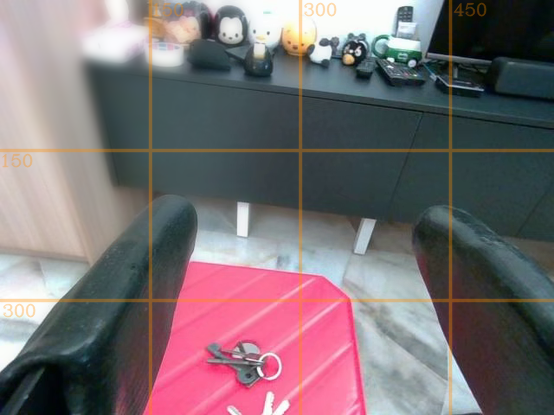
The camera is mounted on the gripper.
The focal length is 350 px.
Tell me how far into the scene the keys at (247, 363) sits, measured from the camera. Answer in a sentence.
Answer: The keys at (247, 363) appears at a camera distance of 38.1 centimeters.
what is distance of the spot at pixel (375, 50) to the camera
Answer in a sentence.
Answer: The distance from the camera to the spot at pixel (375, 50) is 110.4 centimeters.
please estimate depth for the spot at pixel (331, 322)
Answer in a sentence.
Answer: Along the camera's viewing axis, the spot at pixel (331, 322) is 45.2 centimeters out.
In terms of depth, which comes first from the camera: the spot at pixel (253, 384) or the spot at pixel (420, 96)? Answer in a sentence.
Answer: Out of the spot at pixel (253, 384) and the spot at pixel (420, 96), closest to the camera is the spot at pixel (253, 384).
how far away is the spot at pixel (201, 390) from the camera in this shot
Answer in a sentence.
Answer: From the lens, the spot at pixel (201, 390) is about 36.3 centimeters away.
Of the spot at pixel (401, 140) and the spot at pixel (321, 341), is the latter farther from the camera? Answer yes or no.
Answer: No.
